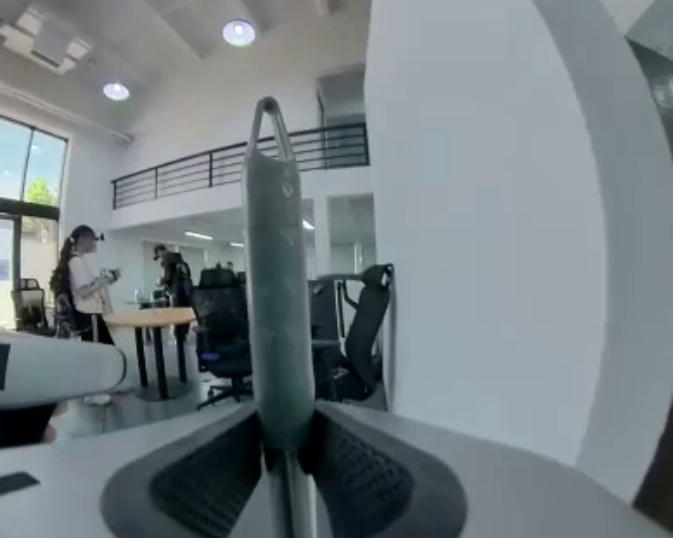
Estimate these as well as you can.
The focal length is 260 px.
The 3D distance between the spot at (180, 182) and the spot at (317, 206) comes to 3.34 m.
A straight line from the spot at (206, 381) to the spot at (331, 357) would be 1.81 m long.
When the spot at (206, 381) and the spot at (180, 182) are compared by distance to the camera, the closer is the spot at (206, 381).
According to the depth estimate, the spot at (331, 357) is 1.40 m from the camera.
